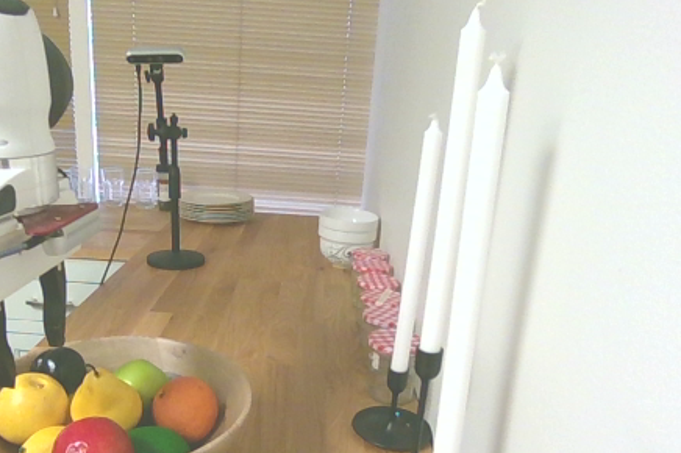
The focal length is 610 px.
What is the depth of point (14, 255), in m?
0.55
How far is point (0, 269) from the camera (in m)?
0.53
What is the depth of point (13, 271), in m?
0.55
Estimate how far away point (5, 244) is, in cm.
54.0
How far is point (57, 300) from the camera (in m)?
0.65
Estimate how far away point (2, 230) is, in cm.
51.7
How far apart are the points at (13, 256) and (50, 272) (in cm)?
8.4
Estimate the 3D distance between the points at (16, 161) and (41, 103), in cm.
5.5
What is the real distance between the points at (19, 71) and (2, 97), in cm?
2.6
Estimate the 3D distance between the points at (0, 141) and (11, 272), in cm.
11.7
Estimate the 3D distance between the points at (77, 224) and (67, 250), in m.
0.03
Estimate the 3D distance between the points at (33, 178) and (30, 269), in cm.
9.5
